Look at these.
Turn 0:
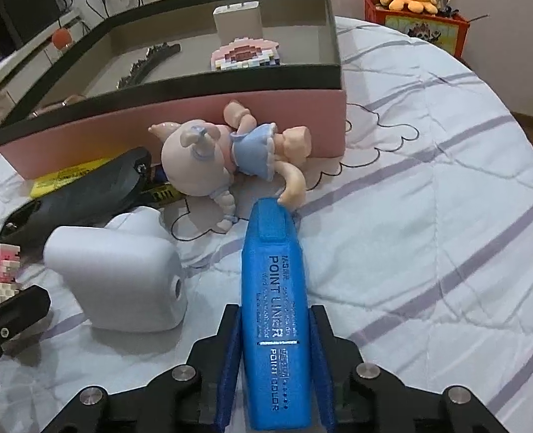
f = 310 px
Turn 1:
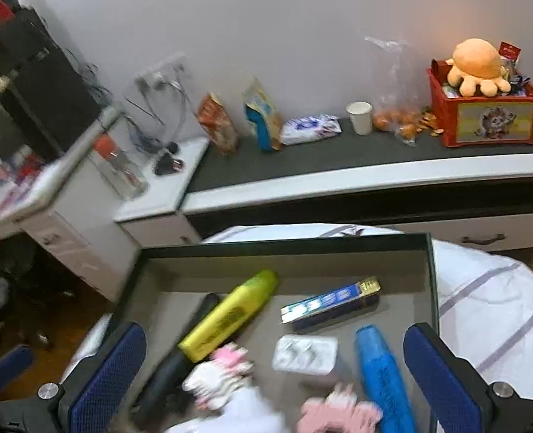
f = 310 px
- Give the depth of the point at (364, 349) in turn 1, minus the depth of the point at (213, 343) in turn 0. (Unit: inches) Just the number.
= 4.4
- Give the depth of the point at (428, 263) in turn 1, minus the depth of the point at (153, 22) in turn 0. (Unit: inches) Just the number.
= -4.6
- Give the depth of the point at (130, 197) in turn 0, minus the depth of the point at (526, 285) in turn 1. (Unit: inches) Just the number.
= -2.0
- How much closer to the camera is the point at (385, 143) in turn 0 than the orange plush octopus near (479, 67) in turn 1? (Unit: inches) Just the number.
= 16.6
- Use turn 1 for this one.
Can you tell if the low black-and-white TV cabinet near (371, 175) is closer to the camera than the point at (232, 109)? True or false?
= true
